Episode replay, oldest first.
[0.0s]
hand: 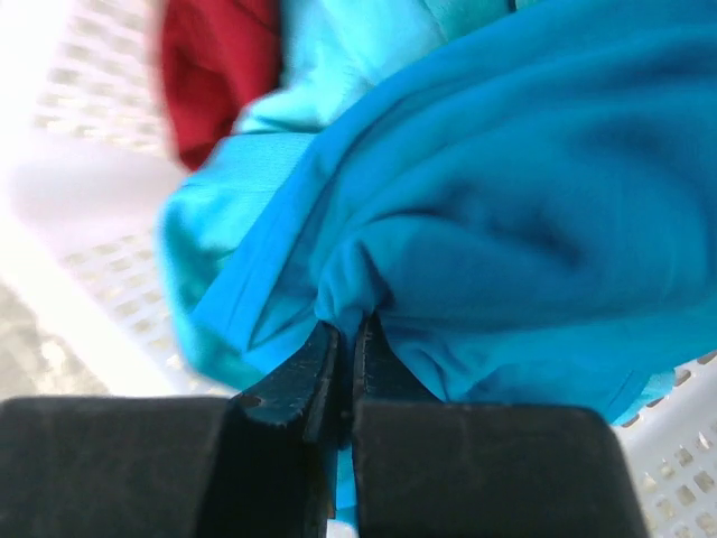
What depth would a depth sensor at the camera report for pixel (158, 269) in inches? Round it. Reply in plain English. It's 8 inches away.
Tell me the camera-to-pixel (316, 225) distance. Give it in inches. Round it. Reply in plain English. It's 6 inches away.
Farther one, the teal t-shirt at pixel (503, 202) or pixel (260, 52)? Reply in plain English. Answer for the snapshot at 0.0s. Pixel (260, 52) lies farther out.
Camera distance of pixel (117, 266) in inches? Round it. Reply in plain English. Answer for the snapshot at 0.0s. Its depth is about 8 inches.
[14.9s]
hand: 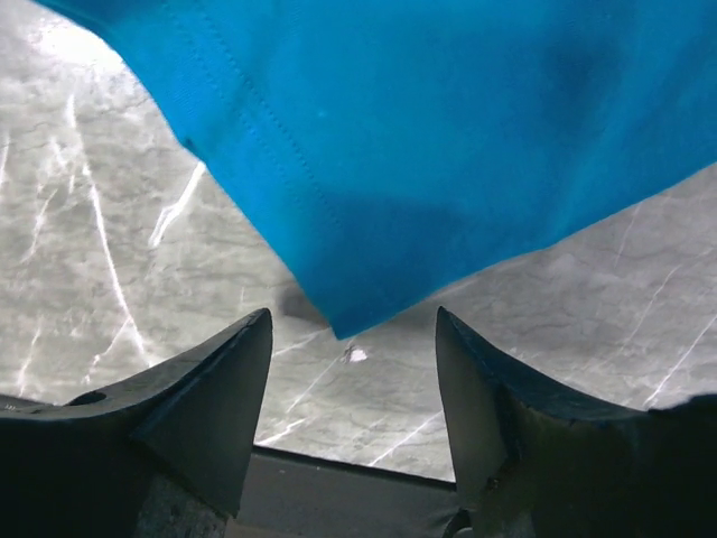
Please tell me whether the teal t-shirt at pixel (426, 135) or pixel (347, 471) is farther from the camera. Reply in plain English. Pixel (347, 471) is further.
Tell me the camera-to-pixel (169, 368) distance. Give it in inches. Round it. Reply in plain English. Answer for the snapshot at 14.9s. Looks like 4 inches.
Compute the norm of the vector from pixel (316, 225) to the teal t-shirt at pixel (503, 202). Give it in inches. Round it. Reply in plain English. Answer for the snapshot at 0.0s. About 2 inches, straight-line.
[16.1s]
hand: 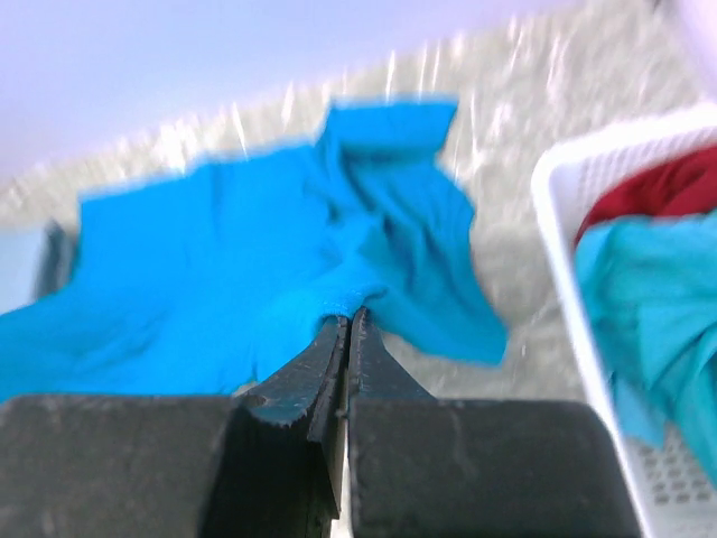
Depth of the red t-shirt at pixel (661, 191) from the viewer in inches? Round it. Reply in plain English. Estimated at 16 inches.
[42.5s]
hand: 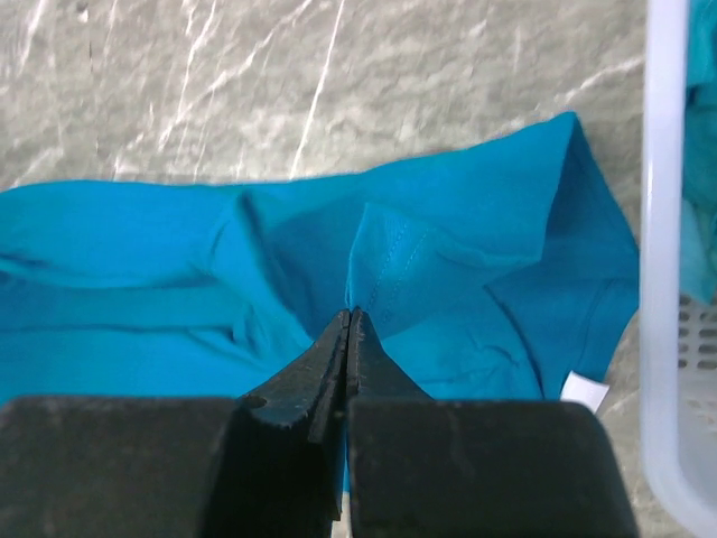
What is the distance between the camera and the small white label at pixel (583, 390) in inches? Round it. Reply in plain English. Maybe 11 inches.
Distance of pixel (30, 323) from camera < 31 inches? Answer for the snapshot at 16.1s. yep
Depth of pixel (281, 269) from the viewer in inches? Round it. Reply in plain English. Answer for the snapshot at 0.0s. 6 inches or so.
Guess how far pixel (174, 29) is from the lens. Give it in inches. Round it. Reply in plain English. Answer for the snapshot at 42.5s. I'd say 13 inches.
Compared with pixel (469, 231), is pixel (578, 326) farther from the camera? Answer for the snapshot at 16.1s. nope
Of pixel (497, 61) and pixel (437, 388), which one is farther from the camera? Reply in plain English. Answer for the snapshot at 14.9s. Looks like pixel (437, 388).
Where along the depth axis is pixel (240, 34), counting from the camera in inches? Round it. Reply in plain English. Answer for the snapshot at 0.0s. It's 6 inches away.
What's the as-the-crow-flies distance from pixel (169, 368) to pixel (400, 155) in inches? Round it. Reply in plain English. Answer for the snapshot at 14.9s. Close to 3 inches.
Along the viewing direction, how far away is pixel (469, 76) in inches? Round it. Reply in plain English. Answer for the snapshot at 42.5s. Somewhere near 11 inches.
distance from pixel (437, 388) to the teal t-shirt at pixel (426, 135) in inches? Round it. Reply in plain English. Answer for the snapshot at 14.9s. Around 4 inches.
